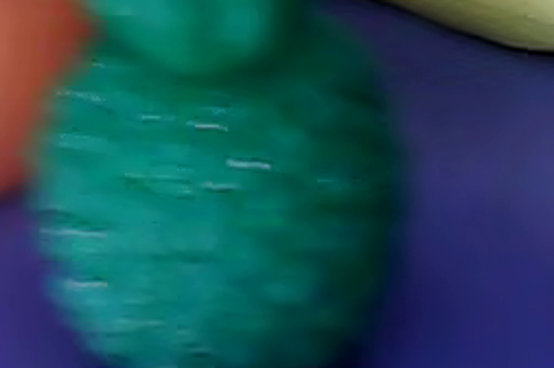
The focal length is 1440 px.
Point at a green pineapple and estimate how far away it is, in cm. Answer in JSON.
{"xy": [220, 180], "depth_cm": 14.9}
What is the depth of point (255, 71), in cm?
15.2
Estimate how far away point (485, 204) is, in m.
0.212
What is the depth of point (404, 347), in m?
0.182
